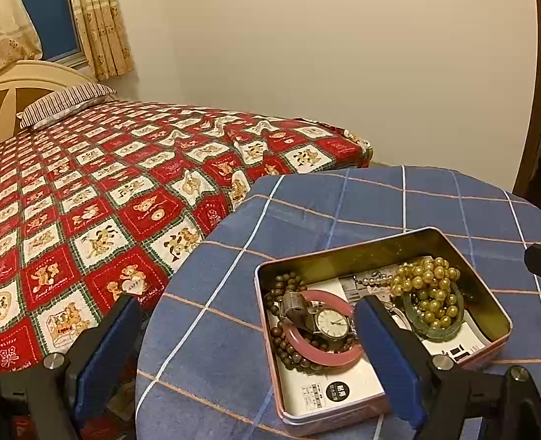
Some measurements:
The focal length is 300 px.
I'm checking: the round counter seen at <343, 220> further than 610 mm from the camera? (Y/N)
N.

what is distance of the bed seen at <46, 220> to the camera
458 mm.

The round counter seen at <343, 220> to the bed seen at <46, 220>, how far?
517 mm.

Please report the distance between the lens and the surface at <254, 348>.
253 mm.

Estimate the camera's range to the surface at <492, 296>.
209 mm.

